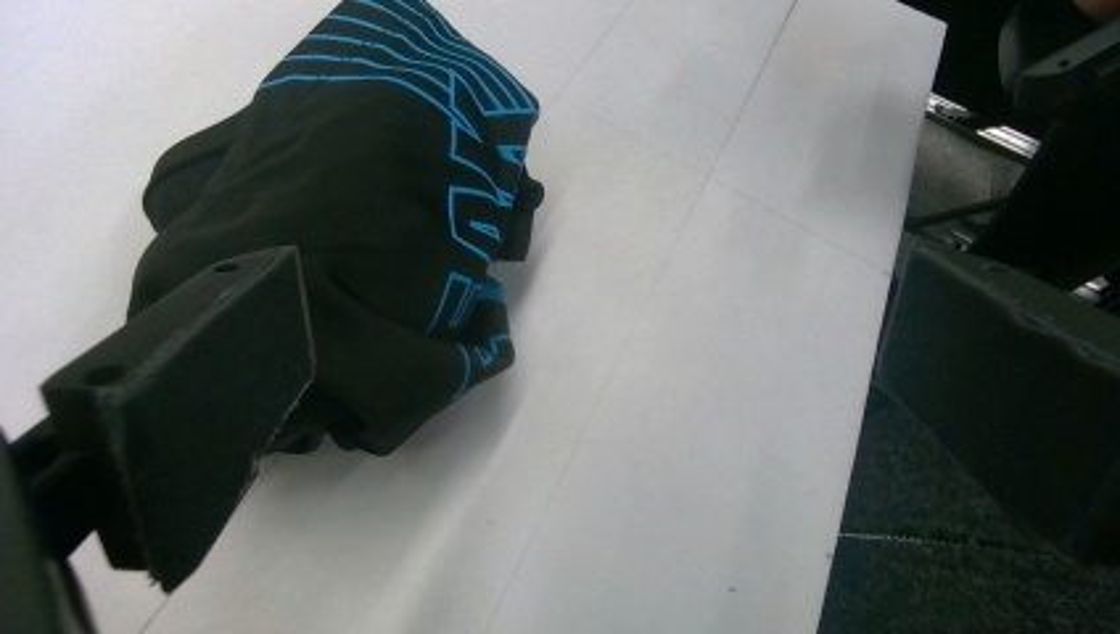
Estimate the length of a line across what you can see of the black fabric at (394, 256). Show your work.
Actual size ≈ 12.1 cm
Endpoints: (235, 122), (512, 355)
Size in the image = √((512 − 235)² + (355 − 122)²) = 362 px
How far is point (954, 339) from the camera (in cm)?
7.9
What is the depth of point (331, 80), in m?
0.19
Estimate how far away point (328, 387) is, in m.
0.14
